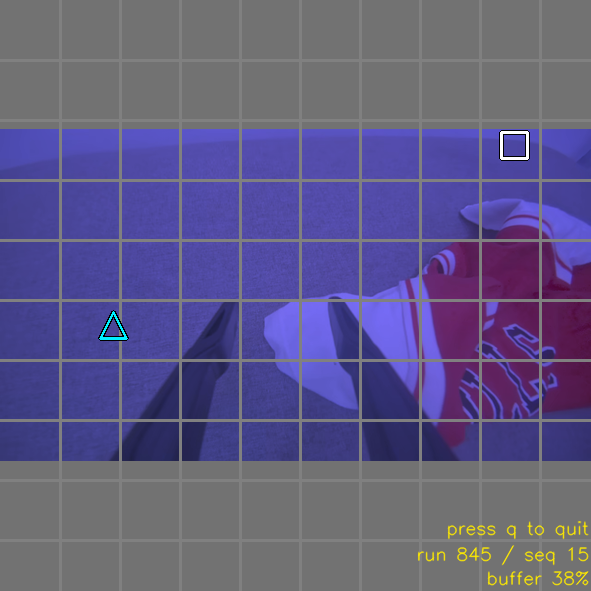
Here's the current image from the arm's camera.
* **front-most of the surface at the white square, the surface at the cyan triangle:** surface at the cyan triangle
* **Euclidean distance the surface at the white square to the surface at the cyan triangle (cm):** 68.2
